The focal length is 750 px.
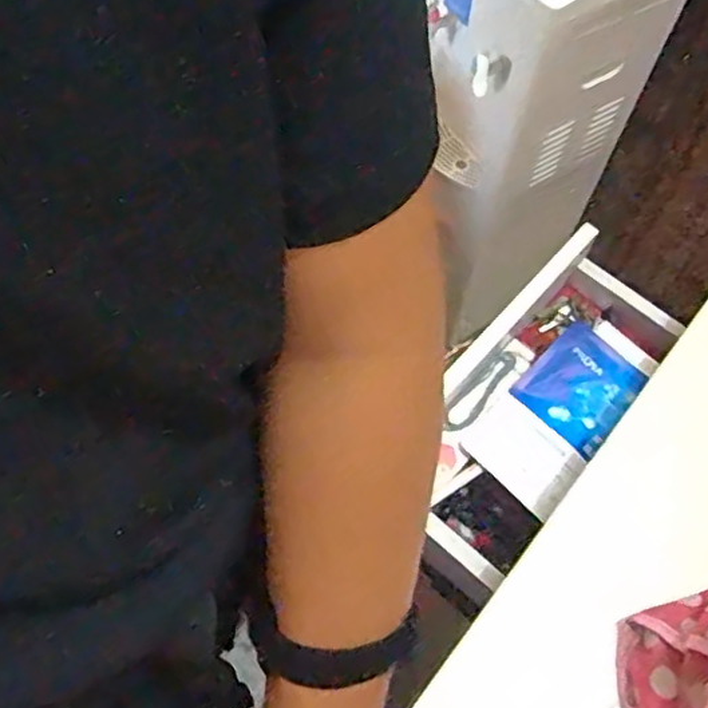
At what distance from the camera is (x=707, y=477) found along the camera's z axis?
22.41 inches

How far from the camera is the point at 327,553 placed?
0.314 m

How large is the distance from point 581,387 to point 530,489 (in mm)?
103

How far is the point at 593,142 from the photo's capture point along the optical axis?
1.024 m

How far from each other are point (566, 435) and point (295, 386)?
0.422 m

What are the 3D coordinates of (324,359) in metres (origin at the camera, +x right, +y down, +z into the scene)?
(-0.010, 0.001, 0.268)

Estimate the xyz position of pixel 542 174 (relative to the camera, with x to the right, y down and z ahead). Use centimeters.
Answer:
(29.4, -27.9, 112.1)

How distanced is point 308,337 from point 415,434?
0.060 m

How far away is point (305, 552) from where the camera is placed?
0.315 meters

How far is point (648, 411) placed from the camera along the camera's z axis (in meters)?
0.626

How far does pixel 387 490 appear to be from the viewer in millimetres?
302

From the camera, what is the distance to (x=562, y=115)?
105.0 cm

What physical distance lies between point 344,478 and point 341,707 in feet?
0.388

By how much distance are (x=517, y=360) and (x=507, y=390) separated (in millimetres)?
37

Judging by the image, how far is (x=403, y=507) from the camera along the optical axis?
30.5cm

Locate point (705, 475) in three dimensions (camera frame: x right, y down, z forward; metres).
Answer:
(0.271, 0.092, 0.570)

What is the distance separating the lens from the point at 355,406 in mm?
282
